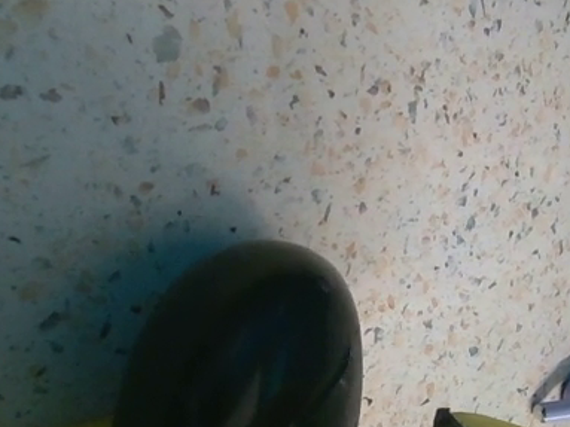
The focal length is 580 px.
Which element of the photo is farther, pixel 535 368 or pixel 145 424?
pixel 535 368

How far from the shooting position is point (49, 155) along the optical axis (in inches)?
2.98

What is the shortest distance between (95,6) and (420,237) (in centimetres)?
8.1

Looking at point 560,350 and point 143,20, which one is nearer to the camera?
point 143,20

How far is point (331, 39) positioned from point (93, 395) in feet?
0.23

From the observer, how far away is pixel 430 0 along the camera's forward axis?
0.378ft

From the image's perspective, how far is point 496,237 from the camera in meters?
0.15

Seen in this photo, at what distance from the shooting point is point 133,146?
83mm

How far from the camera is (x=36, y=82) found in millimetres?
73

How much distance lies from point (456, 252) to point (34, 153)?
96 millimetres

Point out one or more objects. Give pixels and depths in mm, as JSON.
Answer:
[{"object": "black round charging case", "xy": [237, 415], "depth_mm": 63}]

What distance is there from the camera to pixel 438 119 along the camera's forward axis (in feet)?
0.40

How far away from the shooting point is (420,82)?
11.7cm

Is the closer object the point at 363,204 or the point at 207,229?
the point at 207,229

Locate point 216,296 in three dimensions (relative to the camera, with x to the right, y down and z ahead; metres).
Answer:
(-0.008, 0.010, 0.067)

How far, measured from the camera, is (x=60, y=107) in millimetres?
76

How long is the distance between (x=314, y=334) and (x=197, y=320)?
0.049 ft

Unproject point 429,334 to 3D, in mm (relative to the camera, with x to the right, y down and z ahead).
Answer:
(34, 28, 135)
